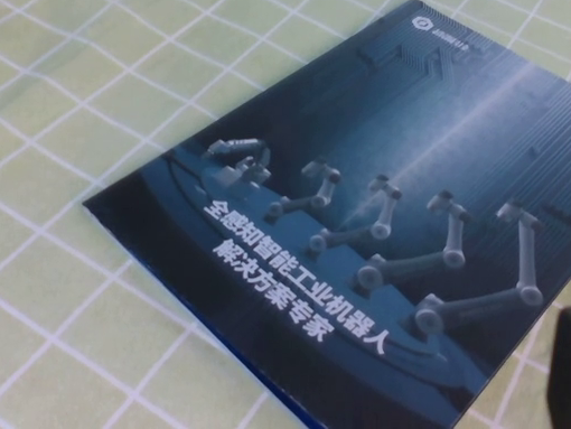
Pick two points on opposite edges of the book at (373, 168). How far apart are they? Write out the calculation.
True size ≈ 21.0 cm
Edge pixels: (282, 80), (533, 322)
Apparent size = sqrt((533 - 282)^2 + (322 - 80)^2) = 349 px
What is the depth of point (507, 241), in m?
0.372
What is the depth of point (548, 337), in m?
0.342
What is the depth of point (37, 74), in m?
0.414
